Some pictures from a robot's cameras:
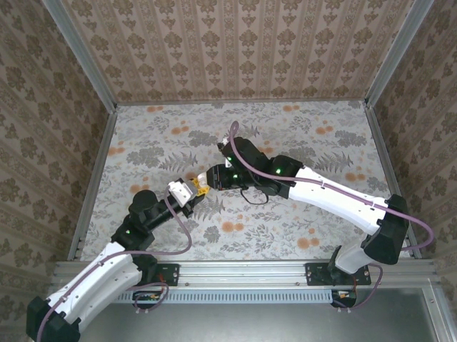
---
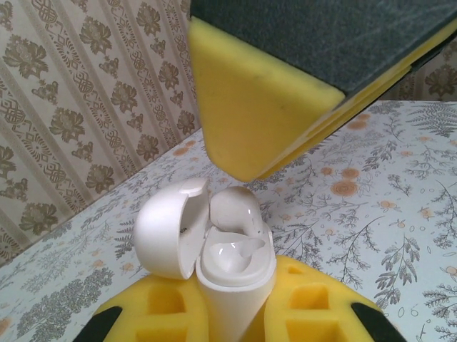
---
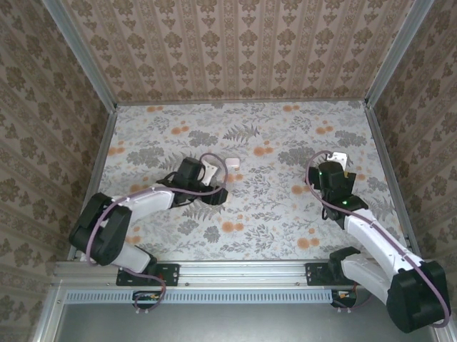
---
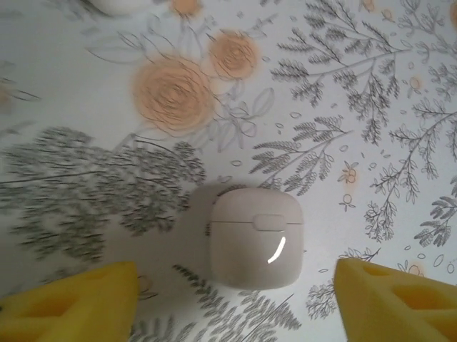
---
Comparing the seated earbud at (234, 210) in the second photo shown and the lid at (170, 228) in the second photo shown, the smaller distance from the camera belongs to the lid.
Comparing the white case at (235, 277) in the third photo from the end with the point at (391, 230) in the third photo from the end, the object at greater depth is the point at (391, 230) in the third photo from the end.
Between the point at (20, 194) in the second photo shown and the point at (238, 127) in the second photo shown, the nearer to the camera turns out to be the point at (238, 127) in the second photo shown.
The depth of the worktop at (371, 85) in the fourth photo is 0.185 meters.
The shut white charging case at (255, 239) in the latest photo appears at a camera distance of 0.119 meters.
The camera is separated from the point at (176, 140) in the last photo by 0.137 meters.
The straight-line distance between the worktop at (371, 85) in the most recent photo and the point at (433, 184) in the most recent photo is 0.079 meters.
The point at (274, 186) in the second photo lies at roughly 0.489 meters from the camera.
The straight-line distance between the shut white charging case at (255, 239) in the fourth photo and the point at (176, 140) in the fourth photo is 0.061 meters.
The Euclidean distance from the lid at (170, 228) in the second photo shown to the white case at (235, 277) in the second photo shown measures 0.018 meters.
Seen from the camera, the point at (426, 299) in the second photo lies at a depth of 0.276 meters.
